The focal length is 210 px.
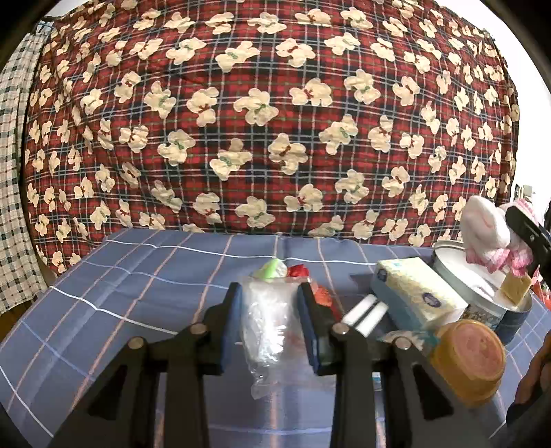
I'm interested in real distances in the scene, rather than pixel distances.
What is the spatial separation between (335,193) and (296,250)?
0.451ft

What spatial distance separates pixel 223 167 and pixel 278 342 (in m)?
0.330

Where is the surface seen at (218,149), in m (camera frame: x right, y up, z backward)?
(-0.092, 0.156, -0.353)

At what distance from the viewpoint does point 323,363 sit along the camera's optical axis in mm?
64

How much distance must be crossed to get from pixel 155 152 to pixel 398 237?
1.928ft

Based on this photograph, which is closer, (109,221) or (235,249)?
(235,249)

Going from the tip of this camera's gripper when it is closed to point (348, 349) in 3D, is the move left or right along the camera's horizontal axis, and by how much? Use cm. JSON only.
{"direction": "right", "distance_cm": 2.8}

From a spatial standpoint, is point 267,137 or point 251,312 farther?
point 267,137

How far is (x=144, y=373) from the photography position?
0.052 meters

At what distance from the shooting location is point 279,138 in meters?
0.345

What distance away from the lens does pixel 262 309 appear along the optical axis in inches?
4.70

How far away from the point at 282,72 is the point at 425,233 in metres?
0.518

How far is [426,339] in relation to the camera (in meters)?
0.151

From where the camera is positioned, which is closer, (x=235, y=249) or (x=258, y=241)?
(x=235, y=249)

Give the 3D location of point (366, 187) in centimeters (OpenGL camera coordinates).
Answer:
(20.2, 10.0, -39.5)

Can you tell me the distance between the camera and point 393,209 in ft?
1.389

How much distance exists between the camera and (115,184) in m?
0.400

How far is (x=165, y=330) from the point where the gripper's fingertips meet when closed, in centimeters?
15.0

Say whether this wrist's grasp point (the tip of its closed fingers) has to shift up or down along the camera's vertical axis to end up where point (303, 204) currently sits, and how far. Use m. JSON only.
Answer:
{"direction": "up", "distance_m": 0.096}

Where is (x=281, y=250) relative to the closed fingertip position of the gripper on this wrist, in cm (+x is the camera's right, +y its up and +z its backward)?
(2.3, 0.7, -26.0)

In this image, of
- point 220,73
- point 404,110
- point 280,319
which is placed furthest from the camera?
point 404,110

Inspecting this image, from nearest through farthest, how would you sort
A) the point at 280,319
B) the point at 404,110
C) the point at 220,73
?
the point at 280,319, the point at 220,73, the point at 404,110

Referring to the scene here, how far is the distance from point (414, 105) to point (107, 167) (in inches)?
28.04

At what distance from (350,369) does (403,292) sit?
0.212 meters

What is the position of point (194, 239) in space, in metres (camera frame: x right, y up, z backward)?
(-0.149, -0.008, -0.403)

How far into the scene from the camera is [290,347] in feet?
0.368

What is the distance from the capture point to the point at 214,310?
9.2 centimetres
